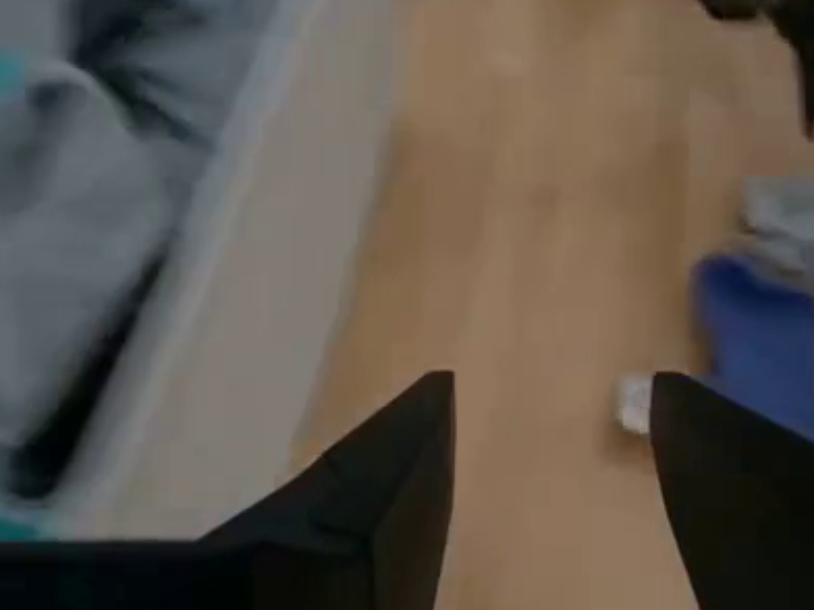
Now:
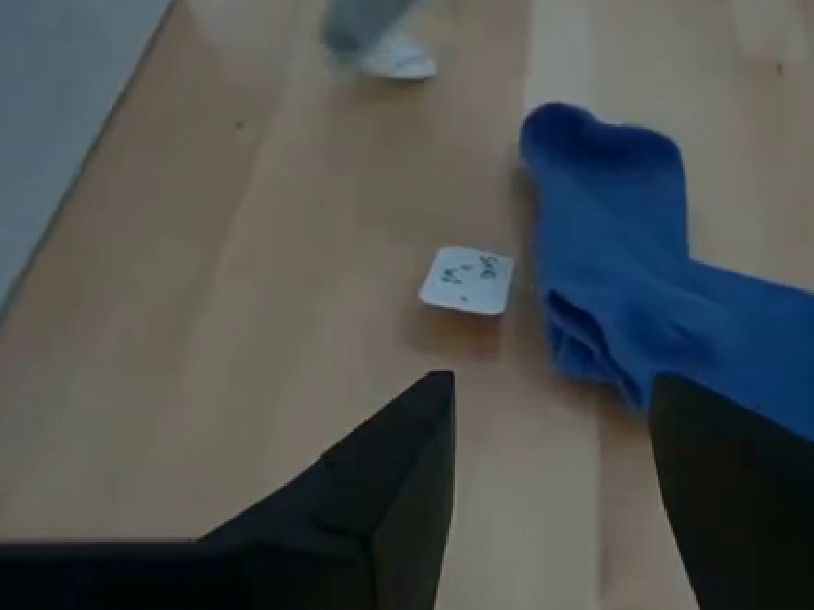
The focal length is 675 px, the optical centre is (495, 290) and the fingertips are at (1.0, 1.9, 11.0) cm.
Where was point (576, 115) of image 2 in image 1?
[739, 268]
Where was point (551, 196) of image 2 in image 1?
[718, 342]
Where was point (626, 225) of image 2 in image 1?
[775, 369]
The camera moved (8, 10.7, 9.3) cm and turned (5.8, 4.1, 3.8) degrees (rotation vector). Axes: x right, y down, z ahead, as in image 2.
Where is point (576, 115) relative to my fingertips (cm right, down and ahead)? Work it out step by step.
In image 1: (739, 268)
Lens distortion: small
Corrected for the turn = (739, 268) rotated by (-5.8, -4.1, -3.8) degrees = (686, 322)
Shift in y = 322 − 115 = 207 px
Pixels from centre = 322 − 290 = 32 px
Depth = (focal length × move down − pixels from centre × move ahead) ÷ shift = (675 × 10.7 − 32 × 9.3) ÷ 207 = (7222.5 − 297.6) ÷ 207 = 6924.9 ÷ 207 = 33.5 cm
Right of the camera = (x − centre x) × depth ÷ focal length = (576 − 495) × 33.5 ÷ 675 = 4.0 cm
Down from the camera = (y − centre y) × depth ÷ focal length = (115 − 290) × 33.5 ÷ 675 = -8.7 cm
From the fingertips = (right, down, depth) − fingertips = (4.0, -8.7, 33.5) − (1.0, 1.9, 11.0) = (3.0, -10.6, 22.5) cm
Would the fingertips close on that exact spot? no
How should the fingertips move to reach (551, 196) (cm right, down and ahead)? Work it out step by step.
In image 1: (718, 342)
Lens distortion: small
Corrected for the turn = (718, 342) rotated by (-5.8, -4.1, -3.8) degrees = (673, 396)
Shift in y = 396 − 196 = 200 px
Pixels from centre = 396 − 290 = 106 px
Depth = (focal length × move down − pixels from centre × move ahead) ÷ shift = (675 × 10.7 − 106 × 9.3) ÷ 200 = (7222.5 − 985.8) ÷ 200 = 6236.7 ÷ 200 = 31.2 cm
Right of the camera = (x − centre x) × depth ÷ focal length = (551 − 495) × 31.2 ÷ 675 = 2.6 cm
Down from the camera = (y − centre y) × depth ÷ focal length = (196 − 290) × 31.2 ÷ 675 = -4.3 cm
From the fingertips = (right, down, depth) − fingertips = (2.6, -4.3, 31.2) − (1.0, 1.9, 11.0) = (1.6, -6.2, 20.2) cm
Would the fingertips close on that exact spot? no
